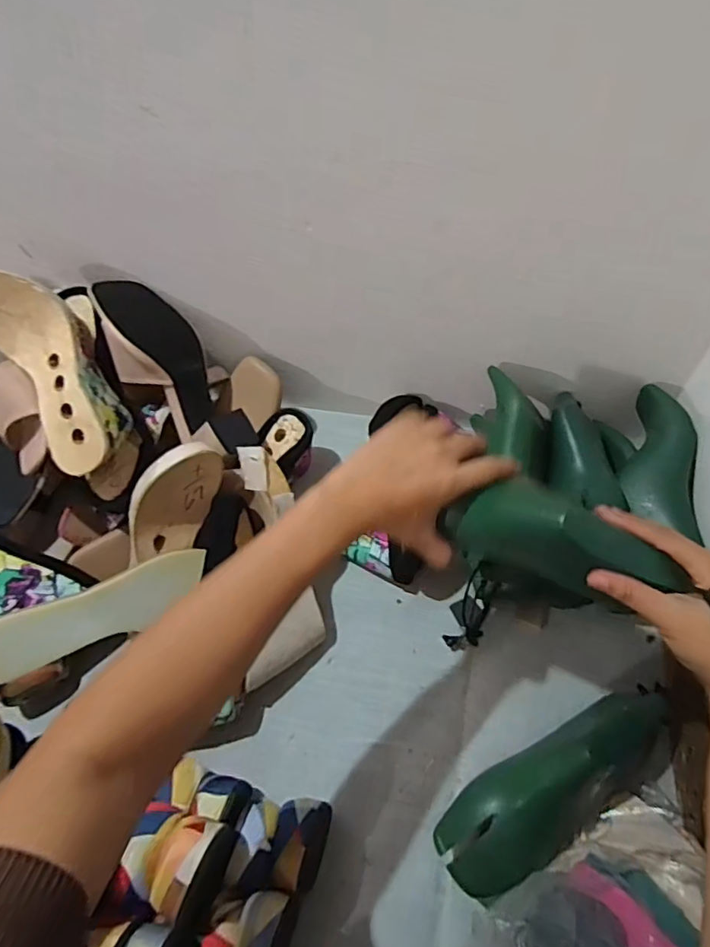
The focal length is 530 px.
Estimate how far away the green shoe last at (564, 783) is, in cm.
46.3
